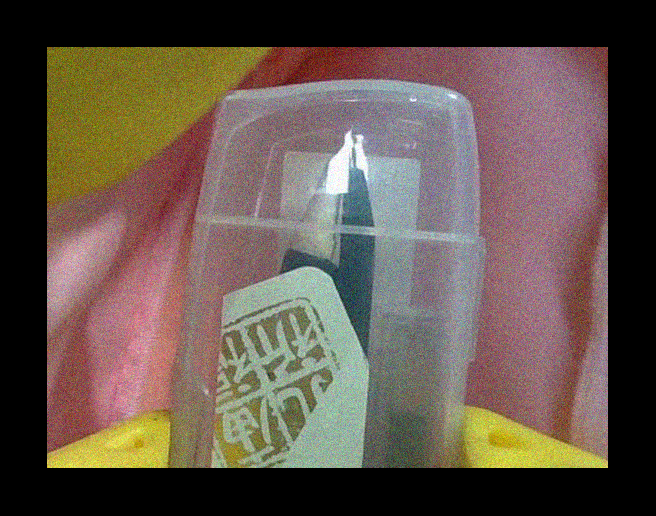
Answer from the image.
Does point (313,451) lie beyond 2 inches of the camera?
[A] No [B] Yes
B
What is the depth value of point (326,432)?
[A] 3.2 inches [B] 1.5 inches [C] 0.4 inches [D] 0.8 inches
A
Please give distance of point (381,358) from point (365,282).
0.4 inches
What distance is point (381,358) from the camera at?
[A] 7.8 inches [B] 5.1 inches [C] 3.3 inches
C
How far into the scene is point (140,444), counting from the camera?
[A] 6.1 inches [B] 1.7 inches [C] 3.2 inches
C
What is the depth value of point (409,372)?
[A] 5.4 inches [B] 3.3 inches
B
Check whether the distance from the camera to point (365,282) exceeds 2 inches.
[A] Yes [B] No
A
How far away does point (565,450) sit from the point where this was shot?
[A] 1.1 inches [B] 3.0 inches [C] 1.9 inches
B
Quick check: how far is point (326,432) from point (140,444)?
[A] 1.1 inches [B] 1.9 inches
A
